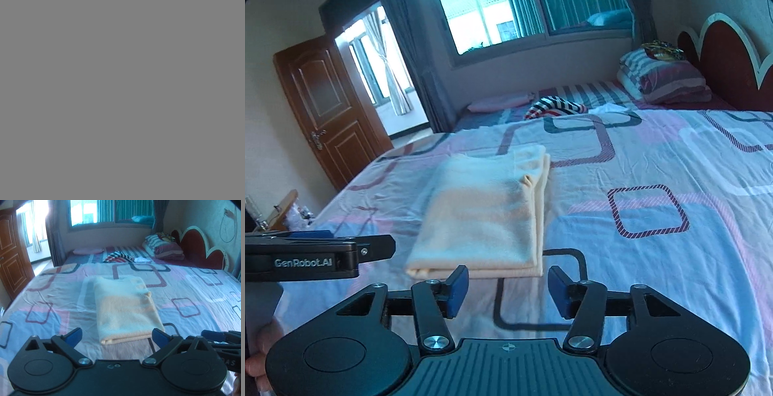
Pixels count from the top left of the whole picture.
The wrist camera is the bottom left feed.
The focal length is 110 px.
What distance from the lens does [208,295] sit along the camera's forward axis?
42.6cm

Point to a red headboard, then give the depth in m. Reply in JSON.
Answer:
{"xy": [200, 245], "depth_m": 1.108}

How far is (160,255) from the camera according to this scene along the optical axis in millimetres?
1398

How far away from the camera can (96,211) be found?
61.51 inches

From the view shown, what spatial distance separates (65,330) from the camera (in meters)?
0.281

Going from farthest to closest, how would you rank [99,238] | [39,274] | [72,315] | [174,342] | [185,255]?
[99,238] → [185,255] → [39,274] → [72,315] → [174,342]

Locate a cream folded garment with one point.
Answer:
[125,308]

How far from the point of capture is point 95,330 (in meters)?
0.290

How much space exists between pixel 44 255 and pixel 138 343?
3.681 metres

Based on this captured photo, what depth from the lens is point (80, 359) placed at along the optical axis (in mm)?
61

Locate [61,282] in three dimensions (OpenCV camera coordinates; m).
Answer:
(-0.259, -0.088, 0.459)

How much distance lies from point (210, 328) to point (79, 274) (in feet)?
2.008

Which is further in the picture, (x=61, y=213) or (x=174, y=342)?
(x=61, y=213)

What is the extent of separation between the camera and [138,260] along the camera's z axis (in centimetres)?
124.1

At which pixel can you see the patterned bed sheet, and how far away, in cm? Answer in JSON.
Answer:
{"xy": [188, 293], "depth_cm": 42.6}

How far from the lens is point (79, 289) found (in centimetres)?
42.9

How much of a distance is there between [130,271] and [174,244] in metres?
1.283

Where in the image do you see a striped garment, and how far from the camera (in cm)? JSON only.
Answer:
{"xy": [119, 258], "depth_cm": 102.8}

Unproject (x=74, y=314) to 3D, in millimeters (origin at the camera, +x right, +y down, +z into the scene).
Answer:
(-134, 40, 327)

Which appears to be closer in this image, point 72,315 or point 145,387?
point 145,387

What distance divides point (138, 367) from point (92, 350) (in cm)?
21.4

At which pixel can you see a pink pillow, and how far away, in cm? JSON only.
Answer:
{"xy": [89, 251], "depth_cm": 158.9}
